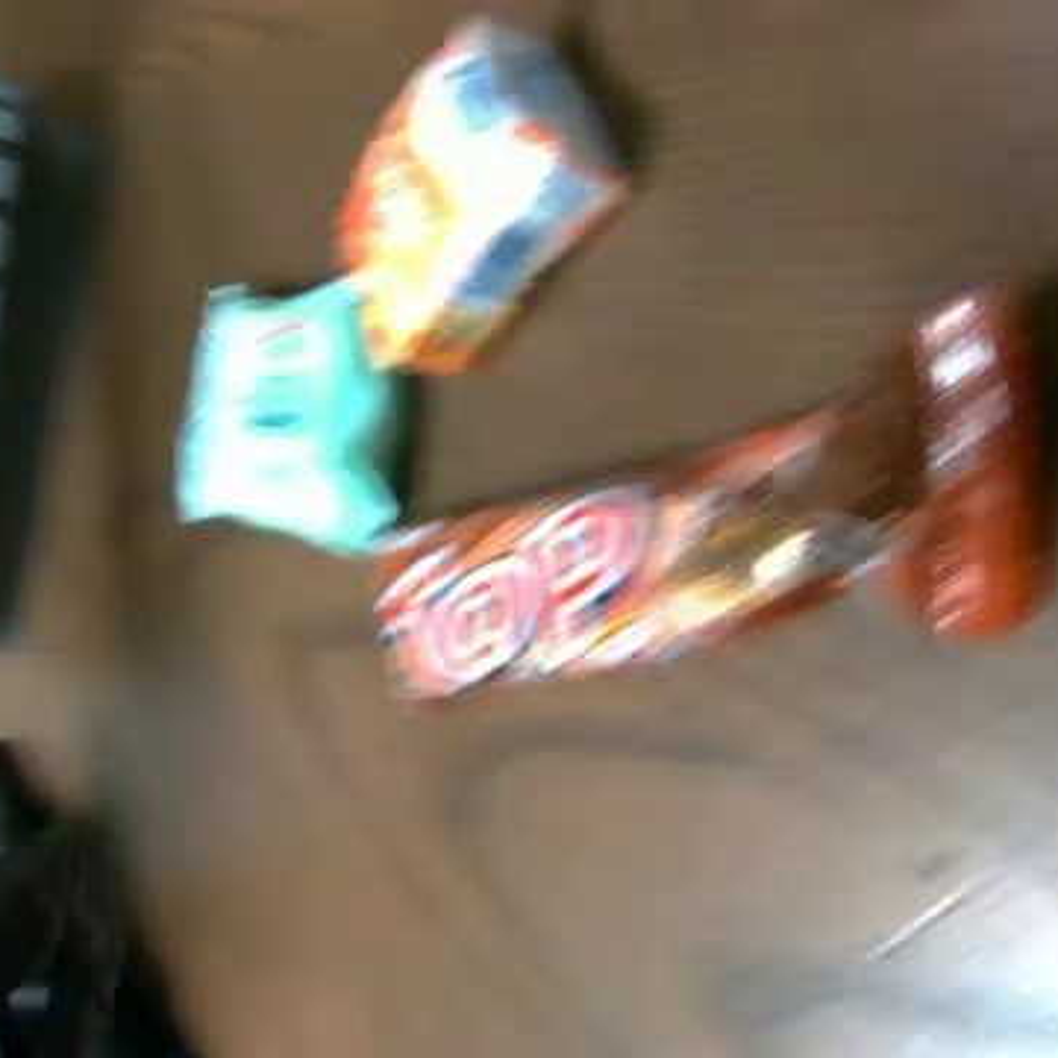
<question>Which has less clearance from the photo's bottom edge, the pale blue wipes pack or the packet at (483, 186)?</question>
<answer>The pale blue wipes pack.</answer>
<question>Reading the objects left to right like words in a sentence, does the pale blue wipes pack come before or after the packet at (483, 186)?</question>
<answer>Before.</answer>
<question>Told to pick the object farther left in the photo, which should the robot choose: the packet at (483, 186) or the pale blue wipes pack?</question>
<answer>The pale blue wipes pack.</answer>
